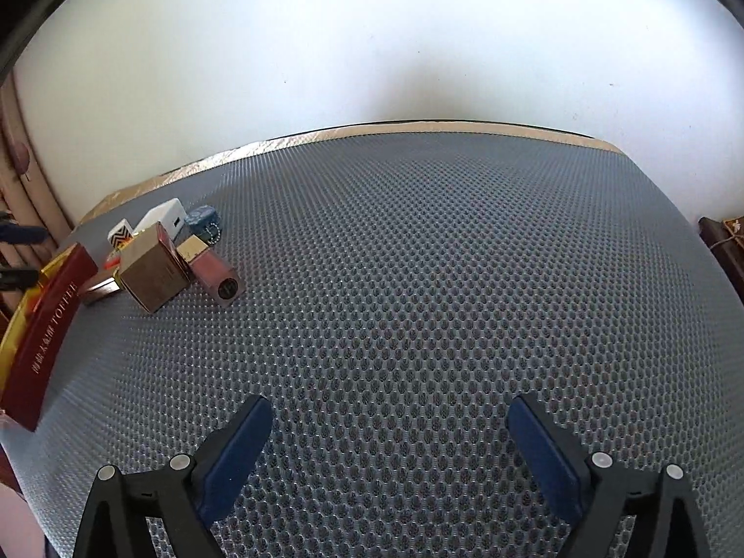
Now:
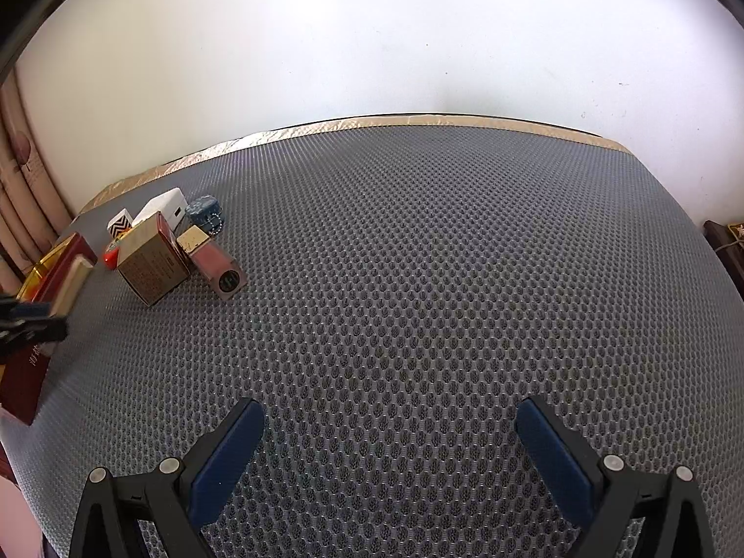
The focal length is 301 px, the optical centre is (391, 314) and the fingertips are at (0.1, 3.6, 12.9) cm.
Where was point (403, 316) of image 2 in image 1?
[396, 319]
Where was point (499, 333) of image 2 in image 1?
[489, 333]
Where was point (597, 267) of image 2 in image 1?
[588, 267]
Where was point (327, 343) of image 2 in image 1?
[323, 346]
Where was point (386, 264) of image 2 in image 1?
[379, 269]
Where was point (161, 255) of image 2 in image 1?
[161, 264]
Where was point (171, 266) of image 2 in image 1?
[171, 274]
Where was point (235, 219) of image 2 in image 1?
[233, 228]
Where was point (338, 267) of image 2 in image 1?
[333, 274]
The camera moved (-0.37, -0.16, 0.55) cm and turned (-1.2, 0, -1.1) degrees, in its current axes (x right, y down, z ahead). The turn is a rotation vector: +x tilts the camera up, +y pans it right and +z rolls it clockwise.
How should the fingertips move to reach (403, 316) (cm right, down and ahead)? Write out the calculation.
Same point in image 1: (396, 319)
Lens distortion: small
With the camera's turn undone = (396, 319) rotated by (1.2, 0, 1.1) degrees = (396, 313)
Shift in x = 396 - 403 = -7 px, too small to triangulate
Depth ≈ 15.6 cm
Right of the camera = (x - centre x) · depth / focal length = (403 - 391) · 15.6 / 301 = 0.6 cm
Down from the camera = (y - centre y) · depth / focal length = (316 - 314) · 15.6 / 301 = 0.1 cm
From the fingertips = (right, down, depth) - fingertips = (0.6, 0.1, 15.6) - (0.1, 3.6, 12.9) = (0.5, -3.5, 2.7) cm
If I closed now, would that point be between the fingertips? no
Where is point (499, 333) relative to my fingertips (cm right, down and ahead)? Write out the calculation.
Same point in image 1: (489, 333)
Lens distortion: too large to triangulate
Depth ≈ 14.8 cm
Right of the camera ≈ 5.5 cm
Down from the camera ≈ 1.0 cm
From the fingertips = (right, down, depth) - fingertips = (5.5, 1.0, 14.8) - (0.1, 3.6, 12.9) = (5.4, -2.6, 1.9) cm
If I closed now, would that point be between the fingertips? no
